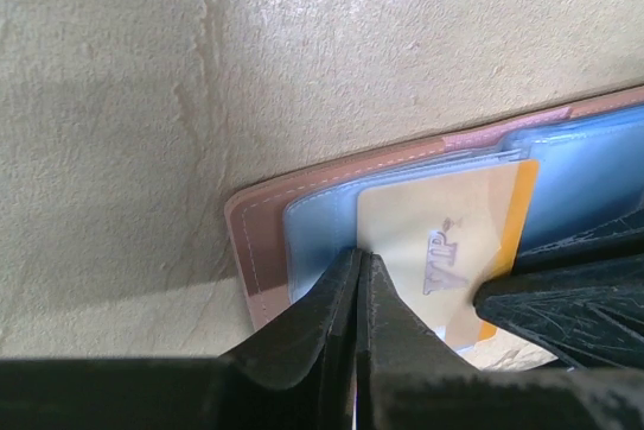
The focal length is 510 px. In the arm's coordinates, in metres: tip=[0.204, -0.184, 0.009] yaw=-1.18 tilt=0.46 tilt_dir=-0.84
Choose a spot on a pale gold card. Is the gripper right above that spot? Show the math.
Pale gold card: at (440, 223)
Where the gripper would land: (352, 248)
Offset right in the picture ≈ 0.025 m
Offset up in the picture ≈ 0.008 m
Picture right, in the arm's axes = (cos(yaw), sin(yaw)) = (cos(-1.18), sin(-1.18)) = (0.381, -0.925)
Picture up, in the arm's axes = (-sin(yaw), cos(yaw)) = (0.925, 0.381)
Move = offset right × picture right + offset up × picture up = 0.025 × (0.381, -0.925) + 0.008 × (0.925, 0.381) = (0.017, -0.020) m
New position = tip + move = (0.204, -0.184) + (0.017, -0.020) = (0.221, -0.204) m
Distance to move = √(0.017² + (-0.020)²) = 0.026 m
Lined up (within 0.02 m)? 0.026 ≥ 0.02, so no
